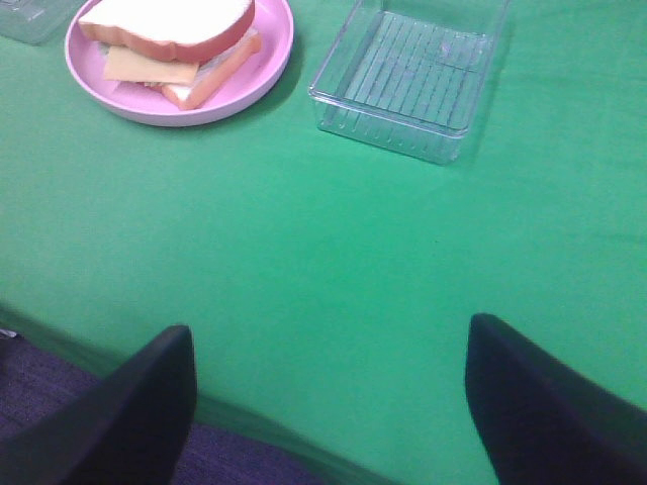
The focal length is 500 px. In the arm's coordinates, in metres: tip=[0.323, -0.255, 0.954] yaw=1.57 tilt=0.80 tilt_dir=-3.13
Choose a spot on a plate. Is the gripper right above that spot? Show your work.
Plate: at (133, 101)
Going straight down, the gripper lands at: (320, 421)
Error right in the picture ≈ -0.165 m
Error up in the picture ≈ 0.269 m
Picture right, in the arm's axes = (cos(yaw), sin(yaw)) = (cos(1.57), sin(1.57)) = (0.001, 1.000)
Picture up, in the arm's axes = (-sin(yaw), cos(yaw)) = (-1.000, 0.001)
Move = error right × picture right + error up × picture up = -0.165 × (0.001, 1.000) + 0.269 × (-1.000, 0.001) = (-0.269, -0.165) m
Target = tip + move = (0.323, -0.255) + (-0.269, -0.165) = (0.054, -0.420) m
Length of the move = √((-0.269)² + (-0.165)²) = 0.316 m
Lined up (within 0.02 m)? 0.316 ≥ 0.02, so no
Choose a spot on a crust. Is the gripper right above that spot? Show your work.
Crust: at (163, 51)
Going straight down, the gripper lands at: (320, 421)
Error right in the picture ≈ -0.130 m
Error up in the picture ≈ 0.289 m
Picture right, in the arm's axes = (cos(yaw), sin(yaw)) = (cos(1.57), sin(1.57)) = (0.001, 1.000)
Picture up, in the arm's axes = (-sin(yaw), cos(yaw)) = (-1.000, 0.001)
Move = error right × picture right + error up × picture up = -0.130 × (0.001, 1.000) + 0.289 × (-1.000, 0.001) = (-0.289, -0.130) m
Target = tip + move = (0.323, -0.255) + (-0.289, -0.130) = (0.034, -0.385) m
Length of the move = √((-0.289)² + (-0.130)²) = 0.317 m
Lined up (within 0.02 m)? 0.317 ≥ 0.02, so no
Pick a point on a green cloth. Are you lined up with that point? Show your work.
Green cloth: at (327, 263)
Going straight down, the gripper lands at: (320, 421)
Error right in the picture ≈ 0.005 m
Error up in the picture ≈ 0.112 m
Picture right, in the arm's axes = (cos(yaw), sin(yaw)) = (cos(1.57), sin(1.57)) = (0.001, 1.000)
Picture up, in the arm's axes = (-sin(yaw), cos(yaw)) = (-1.000, 0.001)
Move = error right × picture right + error up × picture up = 0.005 × (0.001, 1.000) + 0.112 × (-1.000, 0.001) = (-0.112, 0.005) m
Target = tip + move = (0.323, -0.255) + (-0.112, 0.005) = (0.211, -0.250) m
Length of the move = √((-0.112)² + 0.005²) = 0.112 m
Lined up (within 0.02 m)? 0.112 ≥ 0.02, so no
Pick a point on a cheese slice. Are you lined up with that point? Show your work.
Cheese slice: at (126, 65)
Going straight down, the gripper lands at: (320, 421)
Error right in the picture ≈ -0.170 m
Error up in the picture ≈ 0.296 m
Picture right, in the arm's axes = (cos(yaw), sin(yaw)) = (cos(1.57), sin(1.57)) = (0.001, 1.000)
Picture up, in the arm's axes = (-sin(yaw), cos(yaw)) = (-1.000, 0.001)
Move = error right × picture right + error up × picture up = -0.170 × (0.001, 1.000) + 0.296 × (-1.000, 0.001) = (-0.296, -0.170) m
Target = tip + move = (0.323, -0.255) + (-0.296, -0.170) = (0.027, -0.425) m
Length of the move = √((-0.296)² + (-0.170)²) = 0.341 m
Lined up (within 0.02 m)? 0.341 ≥ 0.02, so no
